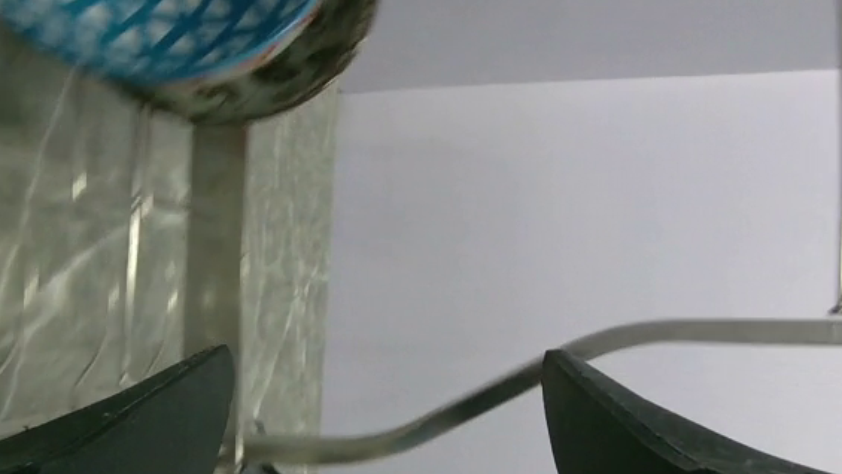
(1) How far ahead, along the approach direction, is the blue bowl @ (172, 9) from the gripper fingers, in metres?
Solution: 0.107 metres.
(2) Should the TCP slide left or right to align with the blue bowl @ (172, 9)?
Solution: Left.
